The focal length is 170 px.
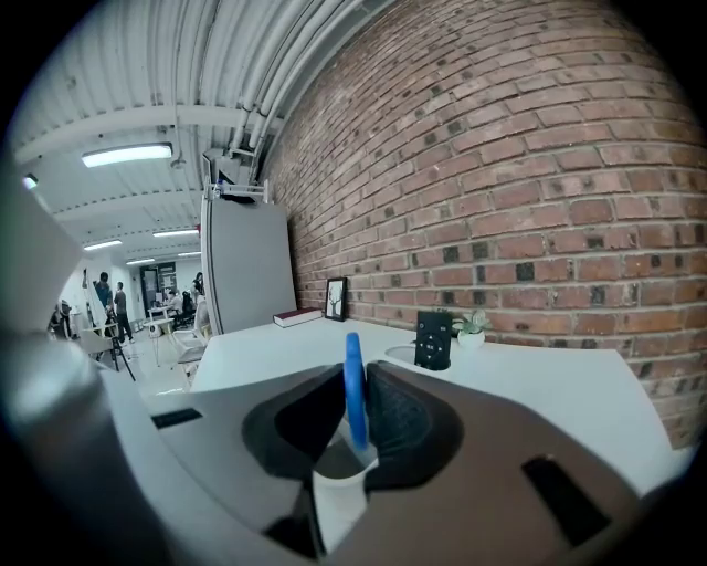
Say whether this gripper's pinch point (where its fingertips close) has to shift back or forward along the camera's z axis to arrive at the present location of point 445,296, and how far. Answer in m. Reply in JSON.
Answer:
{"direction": "forward", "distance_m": 0.334}

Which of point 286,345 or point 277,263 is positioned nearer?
point 286,345

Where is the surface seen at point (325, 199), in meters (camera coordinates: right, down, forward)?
(-0.159, -0.445, 0.837)

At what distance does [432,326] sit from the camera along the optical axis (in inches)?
6.73

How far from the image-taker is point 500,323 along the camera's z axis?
1.086 ft

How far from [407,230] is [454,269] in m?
0.191

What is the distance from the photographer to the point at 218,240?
2.659 ft

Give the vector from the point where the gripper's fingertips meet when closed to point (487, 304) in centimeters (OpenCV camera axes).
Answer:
(34.2, 0.4, 24.8)

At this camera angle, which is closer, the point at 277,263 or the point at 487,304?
the point at 487,304

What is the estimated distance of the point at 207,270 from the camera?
0.771 m

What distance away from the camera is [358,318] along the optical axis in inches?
29.08

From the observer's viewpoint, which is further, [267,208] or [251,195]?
[251,195]

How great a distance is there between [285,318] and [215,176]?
2.380 m

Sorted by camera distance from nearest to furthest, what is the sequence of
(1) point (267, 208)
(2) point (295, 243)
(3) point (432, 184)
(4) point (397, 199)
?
(3) point (432, 184) < (4) point (397, 199) < (1) point (267, 208) < (2) point (295, 243)

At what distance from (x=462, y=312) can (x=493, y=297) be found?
9.1cm

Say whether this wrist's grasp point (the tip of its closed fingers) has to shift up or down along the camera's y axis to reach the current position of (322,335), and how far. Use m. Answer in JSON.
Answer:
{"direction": "down", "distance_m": 0.147}

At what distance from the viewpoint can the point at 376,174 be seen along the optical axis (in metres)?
0.563

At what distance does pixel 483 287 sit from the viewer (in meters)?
0.360

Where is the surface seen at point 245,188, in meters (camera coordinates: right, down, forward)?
(-1.087, -0.934, 1.361)

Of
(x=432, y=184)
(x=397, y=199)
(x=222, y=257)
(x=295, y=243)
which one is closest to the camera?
(x=432, y=184)

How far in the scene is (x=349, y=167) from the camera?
66.6 cm

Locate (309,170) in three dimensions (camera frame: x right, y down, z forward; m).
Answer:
(-0.290, -0.717, 0.939)

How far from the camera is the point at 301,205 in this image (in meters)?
1.076

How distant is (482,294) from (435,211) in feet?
0.847

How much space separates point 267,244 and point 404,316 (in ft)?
3.134

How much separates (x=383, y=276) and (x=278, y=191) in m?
1.469

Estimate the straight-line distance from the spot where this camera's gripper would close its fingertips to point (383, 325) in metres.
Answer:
0.550
